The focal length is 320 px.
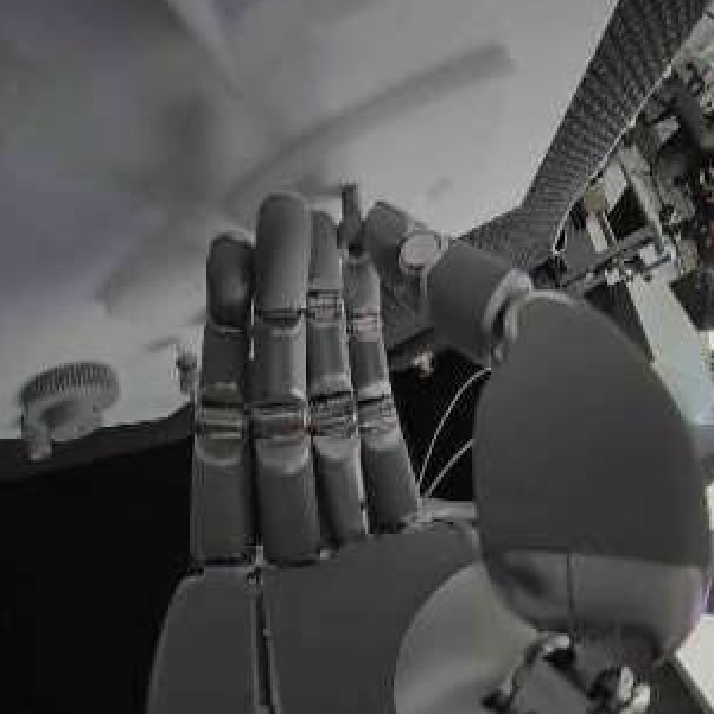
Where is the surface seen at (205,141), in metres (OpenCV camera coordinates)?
(-0.048, -0.050, 0.084)

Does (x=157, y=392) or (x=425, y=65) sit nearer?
(x=425, y=65)

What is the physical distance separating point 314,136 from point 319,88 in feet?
0.060

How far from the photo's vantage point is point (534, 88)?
0.107 m

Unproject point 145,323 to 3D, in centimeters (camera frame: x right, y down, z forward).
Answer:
(-11.5, -1.3, 15.5)

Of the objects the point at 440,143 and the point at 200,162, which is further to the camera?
the point at 440,143

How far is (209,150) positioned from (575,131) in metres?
0.215

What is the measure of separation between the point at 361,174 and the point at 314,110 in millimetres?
43

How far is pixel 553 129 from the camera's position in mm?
141

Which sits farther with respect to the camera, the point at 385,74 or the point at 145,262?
the point at 145,262

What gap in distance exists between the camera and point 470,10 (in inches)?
2.67

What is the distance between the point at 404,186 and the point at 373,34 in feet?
0.271

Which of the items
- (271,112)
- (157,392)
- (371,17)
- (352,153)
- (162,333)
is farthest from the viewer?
(157,392)

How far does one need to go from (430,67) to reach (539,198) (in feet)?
0.716

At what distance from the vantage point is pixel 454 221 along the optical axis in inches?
8.43

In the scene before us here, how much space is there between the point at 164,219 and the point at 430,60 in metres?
0.101

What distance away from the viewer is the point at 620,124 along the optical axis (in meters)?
0.162

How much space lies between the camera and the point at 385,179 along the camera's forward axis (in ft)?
0.455

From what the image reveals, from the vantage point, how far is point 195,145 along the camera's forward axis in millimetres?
83

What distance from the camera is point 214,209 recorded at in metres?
0.112

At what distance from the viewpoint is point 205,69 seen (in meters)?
0.064

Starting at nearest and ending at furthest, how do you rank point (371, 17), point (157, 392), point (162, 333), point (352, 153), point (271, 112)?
point (371, 17) < point (271, 112) < point (352, 153) < point (162, 333) < point (157, 392)

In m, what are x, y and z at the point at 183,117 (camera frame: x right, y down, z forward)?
(-0.050, -0.051, 0.073)
